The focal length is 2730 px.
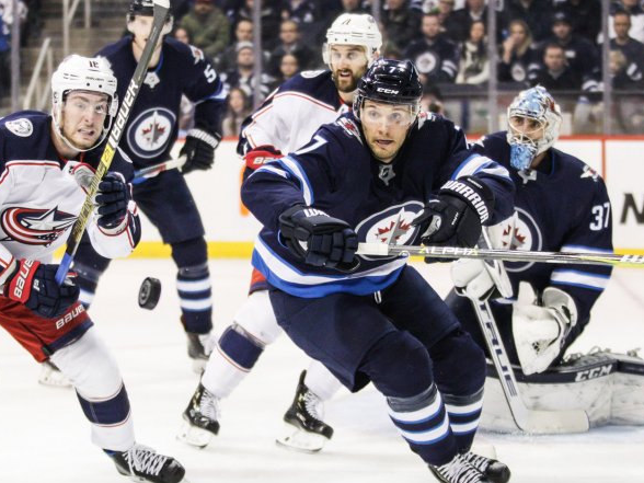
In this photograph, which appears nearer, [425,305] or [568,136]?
[425,305]

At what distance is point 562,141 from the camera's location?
46.5 feet

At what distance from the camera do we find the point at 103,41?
1619 cm

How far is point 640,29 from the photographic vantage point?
14.5 metres

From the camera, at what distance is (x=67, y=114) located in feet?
20.1

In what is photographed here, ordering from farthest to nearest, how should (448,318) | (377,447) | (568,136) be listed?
1. (568,136)
2. (377,447)
3. (448,318)

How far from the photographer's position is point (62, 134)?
6.16 meters

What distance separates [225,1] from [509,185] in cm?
903

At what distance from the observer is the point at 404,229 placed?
243 inches

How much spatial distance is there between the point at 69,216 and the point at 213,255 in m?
8.40

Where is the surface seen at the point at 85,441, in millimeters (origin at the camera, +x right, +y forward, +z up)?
(-645, 7458, -548)

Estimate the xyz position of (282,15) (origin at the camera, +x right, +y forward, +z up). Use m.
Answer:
(-0.22, 14.85, 1.23)

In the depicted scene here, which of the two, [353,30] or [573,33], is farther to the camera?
[573,33]

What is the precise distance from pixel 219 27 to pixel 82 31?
1471mm

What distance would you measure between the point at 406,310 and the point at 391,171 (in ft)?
1.22

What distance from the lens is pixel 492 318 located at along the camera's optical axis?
7.01 meters

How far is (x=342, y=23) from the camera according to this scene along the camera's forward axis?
784 cm

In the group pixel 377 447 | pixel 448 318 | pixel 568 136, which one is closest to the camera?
pixel 448 318

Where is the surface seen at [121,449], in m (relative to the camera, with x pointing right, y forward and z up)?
(-0.48, 6.49, -0.49)

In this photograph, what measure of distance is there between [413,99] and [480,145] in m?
1.38

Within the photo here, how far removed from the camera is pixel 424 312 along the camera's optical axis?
6164 mm

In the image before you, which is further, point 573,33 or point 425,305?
point 573,33

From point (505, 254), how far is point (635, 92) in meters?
8.60
